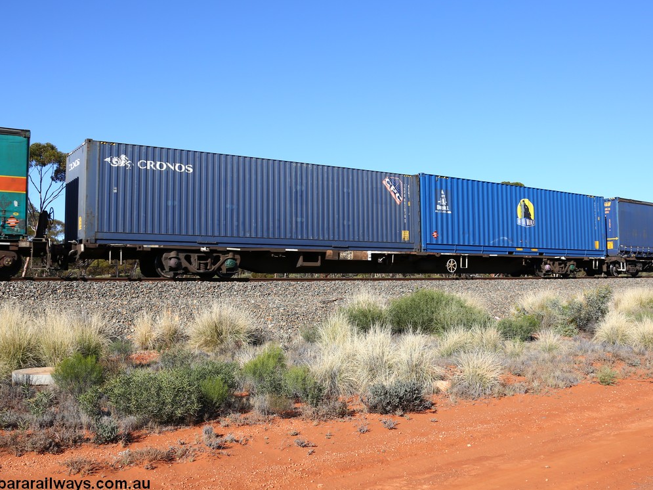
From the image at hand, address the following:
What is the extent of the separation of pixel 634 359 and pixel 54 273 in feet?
57.3

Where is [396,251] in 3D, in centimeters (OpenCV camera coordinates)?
(240, 21, 1894)

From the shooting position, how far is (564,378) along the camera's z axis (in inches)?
309

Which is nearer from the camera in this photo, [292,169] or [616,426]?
[616,426]

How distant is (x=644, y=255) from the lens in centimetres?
2684

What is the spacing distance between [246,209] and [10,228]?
5875 millimetres

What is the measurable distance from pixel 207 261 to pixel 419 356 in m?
9.35

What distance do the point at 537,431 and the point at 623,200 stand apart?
2335cm

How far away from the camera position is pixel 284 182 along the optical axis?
664 inches

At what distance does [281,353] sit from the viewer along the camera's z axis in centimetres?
847

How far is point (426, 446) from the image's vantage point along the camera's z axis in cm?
533

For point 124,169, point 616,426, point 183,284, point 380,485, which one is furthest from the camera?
point 124,169

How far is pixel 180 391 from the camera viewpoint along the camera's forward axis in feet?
19.4

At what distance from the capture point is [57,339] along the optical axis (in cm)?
823

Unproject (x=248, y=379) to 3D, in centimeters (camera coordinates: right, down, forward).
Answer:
(-99, 171, 715)

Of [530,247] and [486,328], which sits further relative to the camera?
[530,247]

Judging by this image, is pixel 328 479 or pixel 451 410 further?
pixel 451 410

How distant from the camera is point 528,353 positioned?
937cm

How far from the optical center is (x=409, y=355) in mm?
7868

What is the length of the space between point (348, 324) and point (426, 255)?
31.4 feet

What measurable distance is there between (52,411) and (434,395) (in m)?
4.51

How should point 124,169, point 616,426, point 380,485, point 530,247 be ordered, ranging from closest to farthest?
point 380,485 < point 616,426 < point 124,169 < point 530,247

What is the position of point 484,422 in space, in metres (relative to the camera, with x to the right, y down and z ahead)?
(1.75, 1.97, 6.13)
